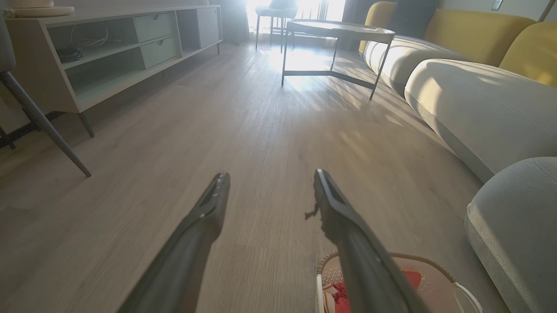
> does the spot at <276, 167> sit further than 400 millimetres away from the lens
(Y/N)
Y.
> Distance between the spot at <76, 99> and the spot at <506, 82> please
Roughly 1886 millimetres.
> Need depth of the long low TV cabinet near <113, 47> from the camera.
Roughly 1072 millimetres.
